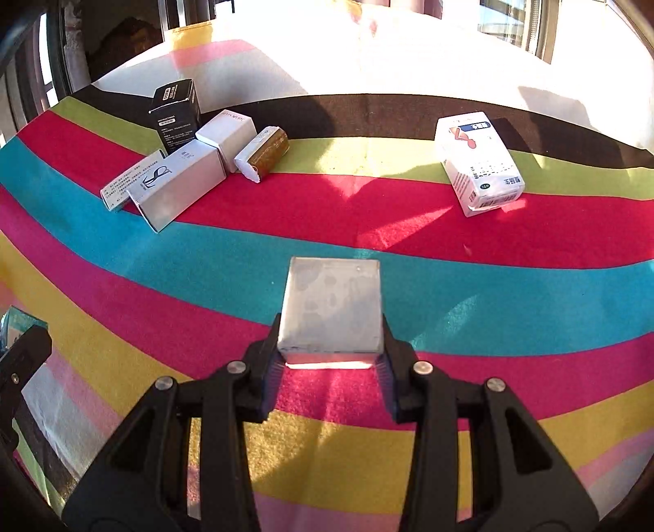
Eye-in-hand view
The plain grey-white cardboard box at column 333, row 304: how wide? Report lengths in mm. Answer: approximately 41 millimetres
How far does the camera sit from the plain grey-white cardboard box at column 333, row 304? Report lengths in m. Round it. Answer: approximately 0.10 metres
